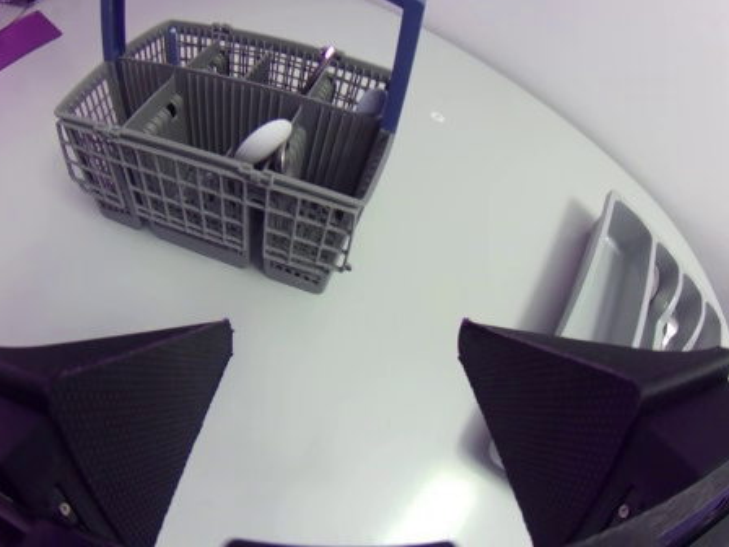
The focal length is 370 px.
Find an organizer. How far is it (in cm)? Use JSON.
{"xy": [641, 279], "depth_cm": 31.9}
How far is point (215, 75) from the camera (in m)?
0.225
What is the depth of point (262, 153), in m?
0.192
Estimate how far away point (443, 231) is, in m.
0.348
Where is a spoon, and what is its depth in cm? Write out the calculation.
Pixel: (267, 137)
Edges: (243, 162), (286, 119)
Span in pixels = sqrt((286 - 243)^2 + (162 - 119)^2) = 61 px
Real span ≈ 3.3 cm
Depth = focal length * real span / span in pixels = 370 * 3.3 / 61 = 20.0 cm
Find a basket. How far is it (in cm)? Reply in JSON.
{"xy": [226, 140], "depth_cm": 27.2}
